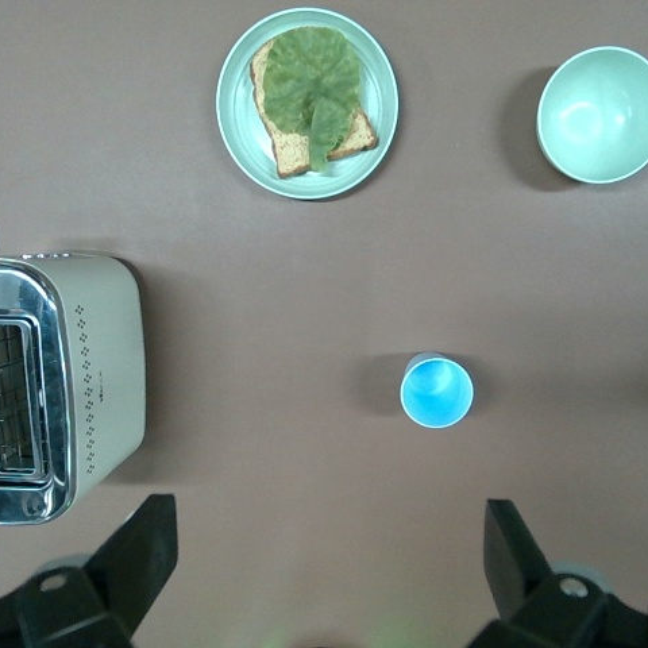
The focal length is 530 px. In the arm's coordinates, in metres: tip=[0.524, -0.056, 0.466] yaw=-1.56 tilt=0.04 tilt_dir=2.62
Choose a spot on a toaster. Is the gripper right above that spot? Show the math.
Toaster: at (37, 385)
Where the gripper would land: (365, 332)
Offset right in the image ~ -0.289 m
Offset up in the image ~ -0.019 m
Image right, in the arm's axes = (cos(yaw), sin(yaw)) = (cos(-1.56), sin(-1.56)) = (0.011, -1.000)
Image up, in the arm's axes = (-sin(yaw), cos(yaw)) = (1.000, 0.011)
Move = offset right * image right + offset up * image up = -0.289 * (0.011, -1.000) + (-0.019) * (1.000, 0.011) = (-0.022, 0.289) m
Target = tip + move = (0.524, -0.056) + (-0.022, 0.289) = (0.502, 0.233) m
Length of the move = sqrt((-0.022)**2 + 0.289**2) = 0.290 m
Lined up (within 0.02 m)? 0.290 >= 0.02, so no
